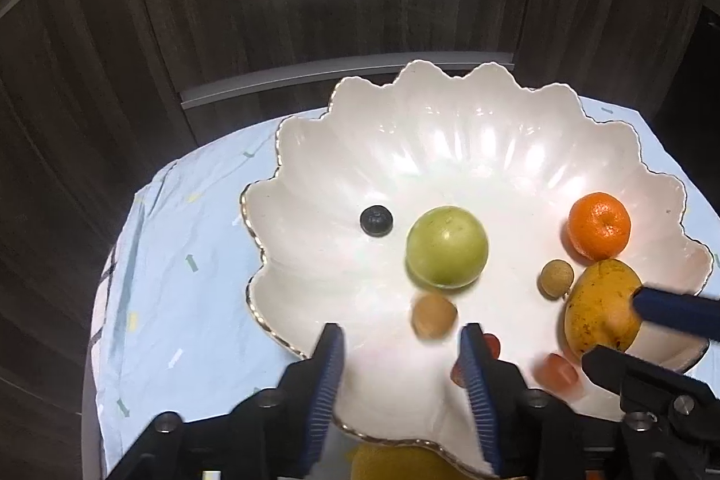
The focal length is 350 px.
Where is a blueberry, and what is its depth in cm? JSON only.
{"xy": [375, 219], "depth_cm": 23.0}
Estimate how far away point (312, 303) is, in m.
0.177
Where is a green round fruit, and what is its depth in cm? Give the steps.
Pixel: (448, 242)
Edge pixels: (429, 284), (466, 210)
Size in the image = √((466 - 429)² + (284 - 210)²) = 83 px
Actual size ≈ 4.6 cm
Depth = focal length × actual size / size in the image = 350 × 4.6 / 83 = 19.4 cm
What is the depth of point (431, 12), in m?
0.455
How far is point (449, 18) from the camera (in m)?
0.468
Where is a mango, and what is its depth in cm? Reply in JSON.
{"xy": [601, 315], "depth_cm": 16.7}
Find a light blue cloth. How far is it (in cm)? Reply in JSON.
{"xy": [181, 343], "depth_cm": 18.7}
